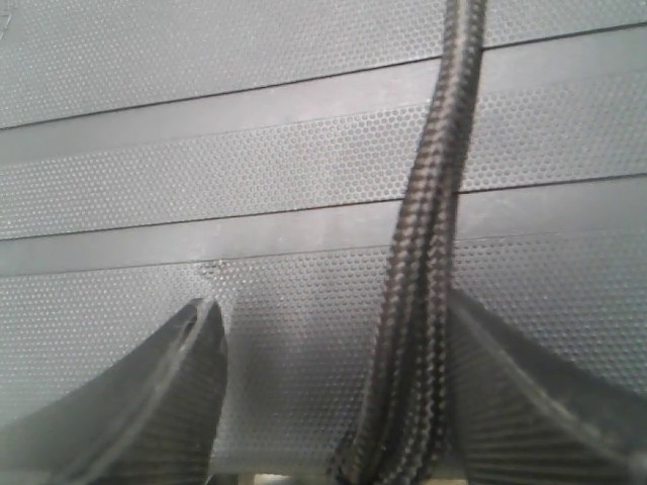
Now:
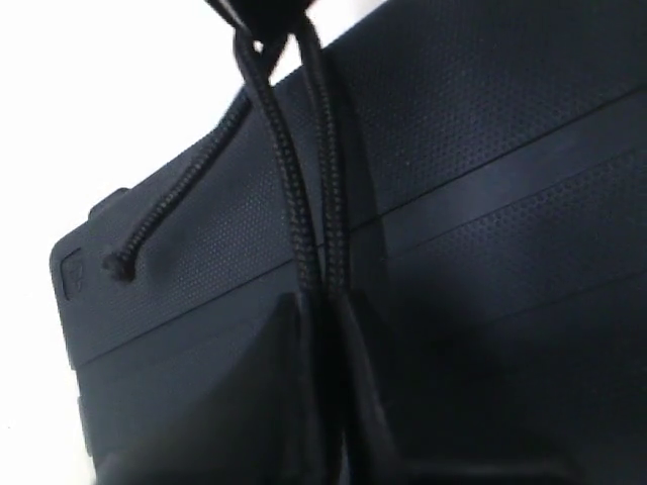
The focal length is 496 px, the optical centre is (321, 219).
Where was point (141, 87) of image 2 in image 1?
out of view
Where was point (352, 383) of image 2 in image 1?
on the gripper
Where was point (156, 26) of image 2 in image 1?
out of view
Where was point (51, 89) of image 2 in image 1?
out of view
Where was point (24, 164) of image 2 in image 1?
out of view
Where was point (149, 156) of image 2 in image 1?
out of view
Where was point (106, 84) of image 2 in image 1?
out of view
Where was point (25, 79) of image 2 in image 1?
out of view
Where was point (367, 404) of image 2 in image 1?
on the gripper
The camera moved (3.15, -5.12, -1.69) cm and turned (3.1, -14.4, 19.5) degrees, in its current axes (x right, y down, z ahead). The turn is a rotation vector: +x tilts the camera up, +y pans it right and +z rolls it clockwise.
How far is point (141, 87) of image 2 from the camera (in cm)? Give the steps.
In image 1: out of view, so can't triangulate
Depth ≈ 30.2 cm
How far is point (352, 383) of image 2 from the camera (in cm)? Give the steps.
In image 1: it moves with the camera, so can't triangulate
Depth ≈ 7.5 cm
